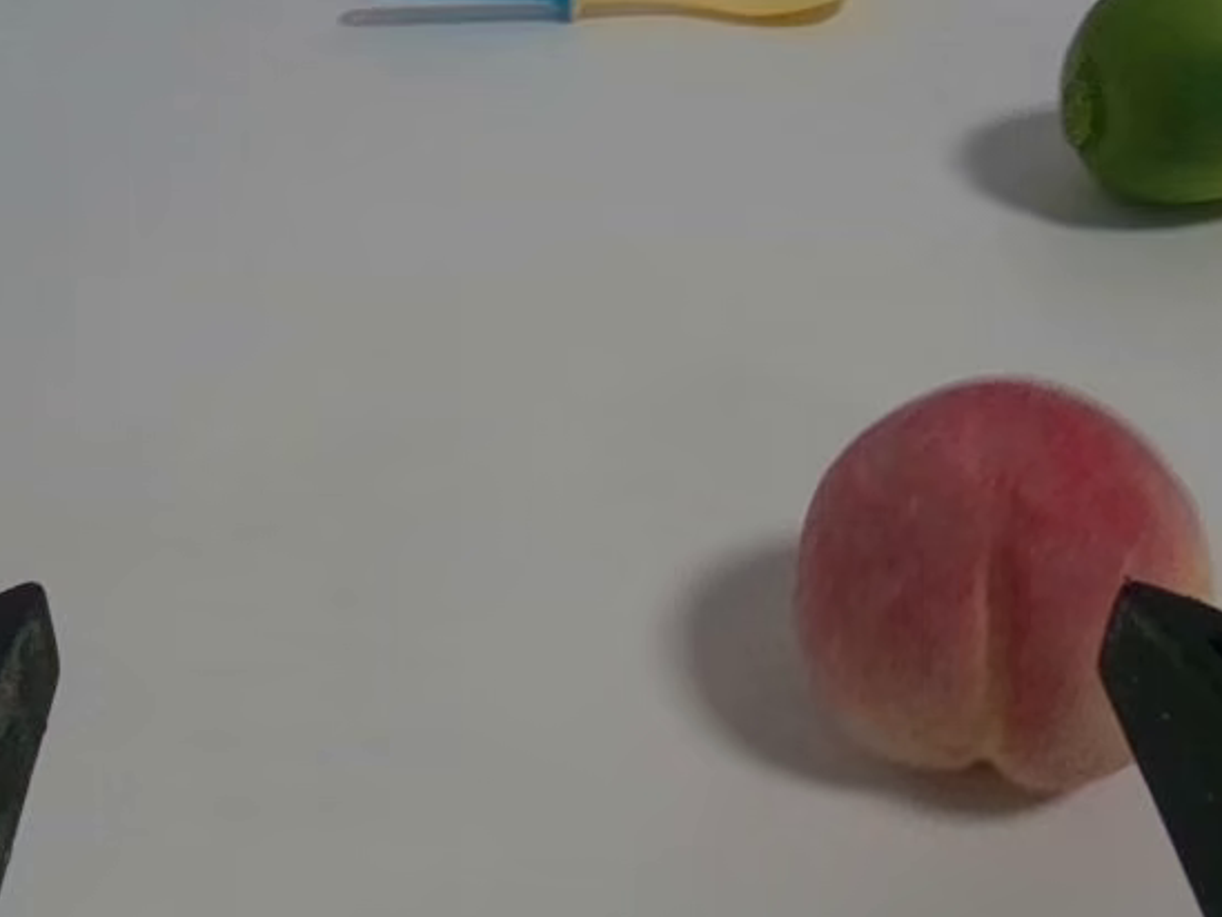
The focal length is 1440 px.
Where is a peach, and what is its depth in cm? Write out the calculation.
Position in the image: (989, 570)
Endpoints: (903, 764), (1084, 397)
Apparent size = √((1084 − 903)² + (764 − 397)²) = 409 px
True size ≈ 7.2 cm
Distance from the camera = focal length × true size ÷ apparent size = 1440 × 7.2 ÷ 409 = 25.3 cm
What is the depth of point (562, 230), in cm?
41.6
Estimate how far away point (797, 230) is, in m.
0.41
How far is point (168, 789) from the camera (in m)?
0.30
